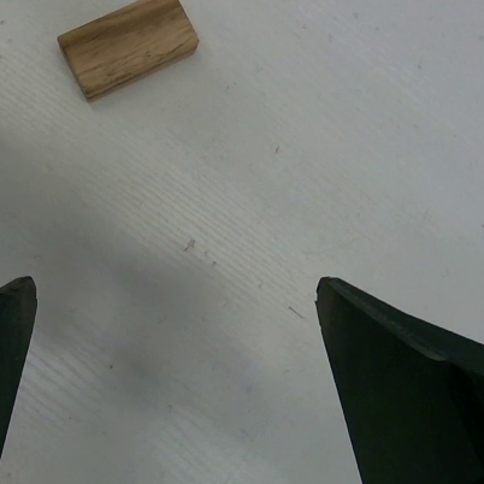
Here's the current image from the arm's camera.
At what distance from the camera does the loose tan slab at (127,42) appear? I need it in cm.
21.7
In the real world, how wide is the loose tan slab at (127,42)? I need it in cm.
3.2
